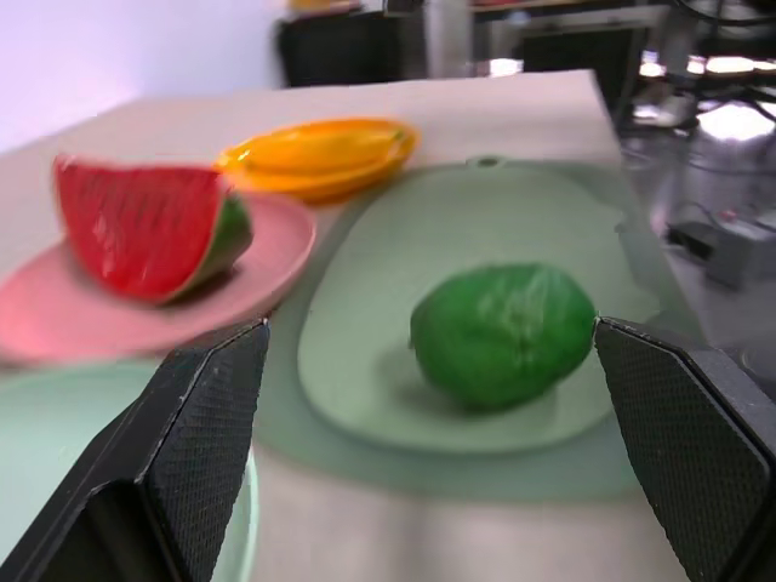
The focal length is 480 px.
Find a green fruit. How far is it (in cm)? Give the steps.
Location: (500, 332)
Edge pixels: (419, 363), (591, 303)
Span in the image = √((591 - 419)² + (363 - 303)²) = 182 px
Actual span ≈ 6.8 cm
Distance = focal length · actual span / span in the image = 480 · 6.8 / 182 = 17.9 cm
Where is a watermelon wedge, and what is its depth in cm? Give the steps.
Location: (152, 230)
Edge pixels: (144, 301), (155, 166)
Span in the image = √((155 - 144)² + (301 - 166)²) = 135 px
Actual span ≈ 7.8 cm
Distance = focal length · actual span / span in the image = 480 · 7.8 / 135 = 27.7 cm
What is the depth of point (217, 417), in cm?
7.4
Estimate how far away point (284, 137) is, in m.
0.493
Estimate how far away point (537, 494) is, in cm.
16.2
